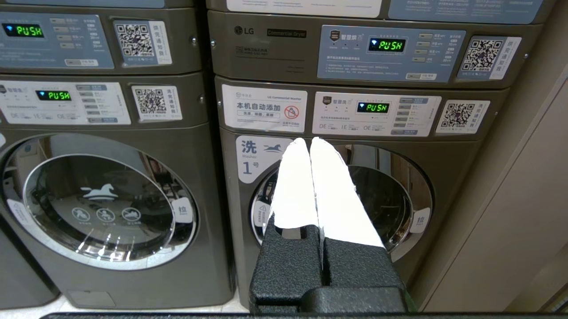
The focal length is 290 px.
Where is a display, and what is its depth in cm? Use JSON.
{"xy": [381, 44], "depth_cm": 54.3}
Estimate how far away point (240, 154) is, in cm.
70.9
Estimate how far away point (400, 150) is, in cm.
69.0
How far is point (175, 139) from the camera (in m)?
0.708
